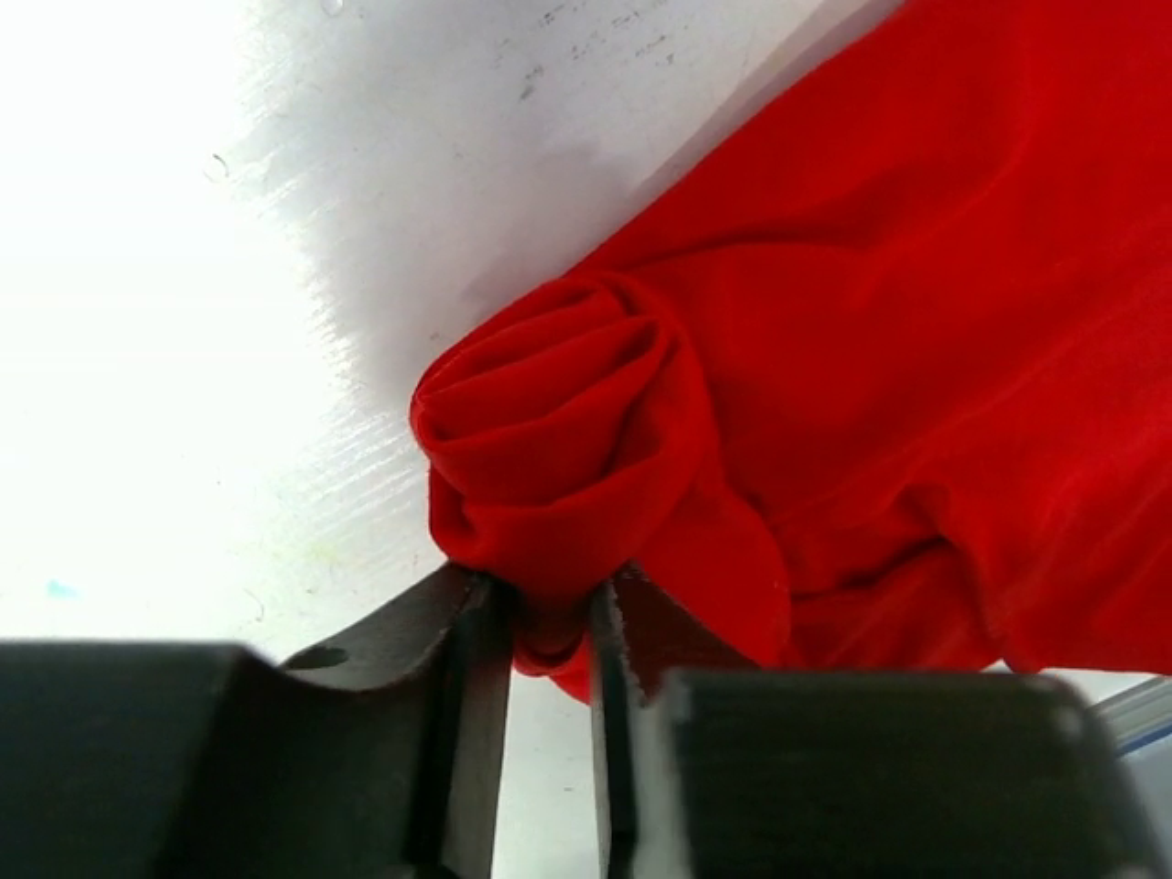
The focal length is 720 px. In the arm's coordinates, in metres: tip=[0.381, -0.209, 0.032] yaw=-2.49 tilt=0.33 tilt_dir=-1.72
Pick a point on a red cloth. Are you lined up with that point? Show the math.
Red cloth: pixel (852, 389)
Spot straight below the gripper: (540, 479)
Offset right in the picture ~ 0.069 m
Offset up in the picture ~ 0.019 m
Picture right, in the arm's axes = (cos(yaw), sin(yaw)) = (cos(-2.49), sin(-2.49)) = (-0.795, -0.606)
Picture up, in the arm's axes = (-sin(yaw), cos(yaw)) = (0.606, -0.795)
Move = offset right * picture right + offset up * picture up = 0.069 * (-0.795, -0.606) + 0.019 * (0.606, -0.795) = (-0.043, -0.057) m
Target = tip + move = (0.381, -0.209) + (-0.043, -0.057) = (0.338, -0.266) m
Length of the move = sqrt((-0.043)**2 + (-0.057)**2) = 0.071 m
Lined up (within 0.02 m)? 0.071 >= 0.02, so no
